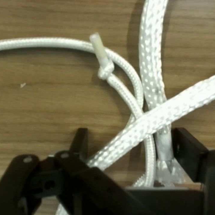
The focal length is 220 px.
From where this photo was taken, how far away is the table located at (2, 119)?
0.156 metres
If I drew a straight line from the table located at (2, 119) to the point at (162, 154), how long would it be?
0.119 metres
Distance from camera to the point at (197, 20) minus distance to the point at (110, 182): what is it?
0.062 metres
